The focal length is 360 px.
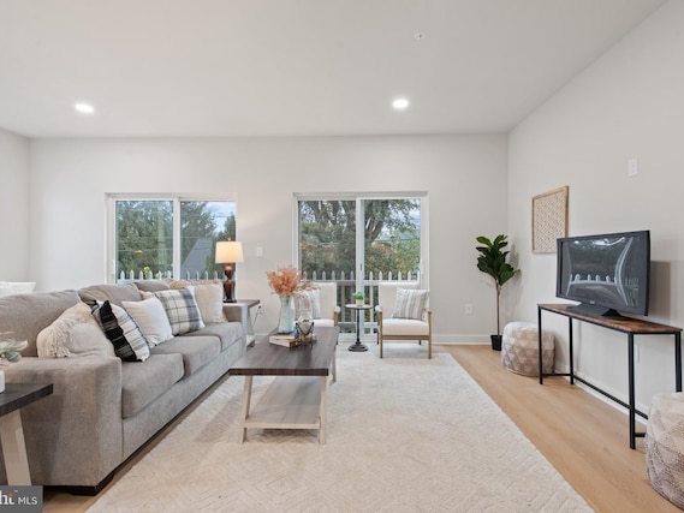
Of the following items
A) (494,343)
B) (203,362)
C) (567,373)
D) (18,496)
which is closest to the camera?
(18,496)

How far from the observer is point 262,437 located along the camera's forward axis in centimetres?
232

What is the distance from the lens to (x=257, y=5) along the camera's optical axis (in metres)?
2.35

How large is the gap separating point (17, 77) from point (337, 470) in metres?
4.24

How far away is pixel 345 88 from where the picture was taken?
350 centimetres

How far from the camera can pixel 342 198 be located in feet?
16.6

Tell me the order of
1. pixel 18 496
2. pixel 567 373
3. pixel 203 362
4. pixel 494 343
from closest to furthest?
pixel 18 496, pixel 203 362, pixel 567 373, pixel 494 343

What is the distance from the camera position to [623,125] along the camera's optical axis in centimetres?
277

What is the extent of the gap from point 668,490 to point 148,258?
5534 millimetres

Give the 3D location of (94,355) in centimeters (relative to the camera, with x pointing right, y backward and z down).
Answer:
(-142, -208, 56)

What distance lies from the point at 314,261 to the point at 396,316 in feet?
4.60

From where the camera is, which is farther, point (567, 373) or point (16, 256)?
point (16, 256)

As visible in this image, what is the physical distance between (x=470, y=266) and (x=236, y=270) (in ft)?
10.5

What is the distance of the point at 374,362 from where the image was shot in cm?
401

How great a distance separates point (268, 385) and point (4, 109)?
4.19 metres

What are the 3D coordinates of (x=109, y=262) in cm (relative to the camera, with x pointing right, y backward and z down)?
(-321, -504, 8)

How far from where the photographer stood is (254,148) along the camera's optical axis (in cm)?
496

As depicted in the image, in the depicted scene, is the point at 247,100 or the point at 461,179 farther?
the point at 461,179

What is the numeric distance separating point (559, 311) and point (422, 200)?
2.50 m

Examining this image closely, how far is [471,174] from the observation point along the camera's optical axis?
191 inches

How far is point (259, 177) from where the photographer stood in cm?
496

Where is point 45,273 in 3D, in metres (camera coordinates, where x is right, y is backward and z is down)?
(-4.03, -4.95, 0.23)

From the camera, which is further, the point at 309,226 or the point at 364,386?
the point at 309,226
